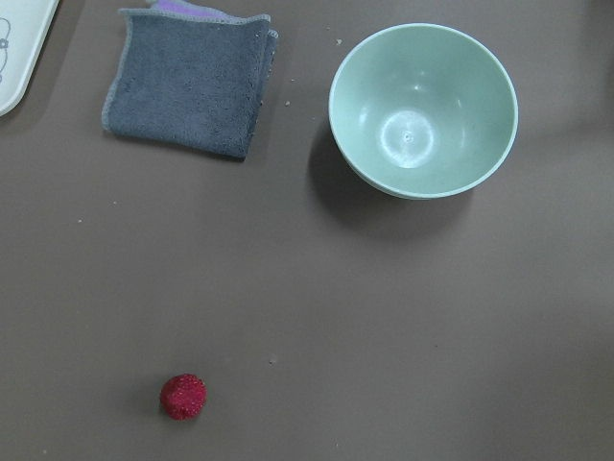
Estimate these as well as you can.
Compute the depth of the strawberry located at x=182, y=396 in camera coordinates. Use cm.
30.8 cm
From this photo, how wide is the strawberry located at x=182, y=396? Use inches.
1.3 in
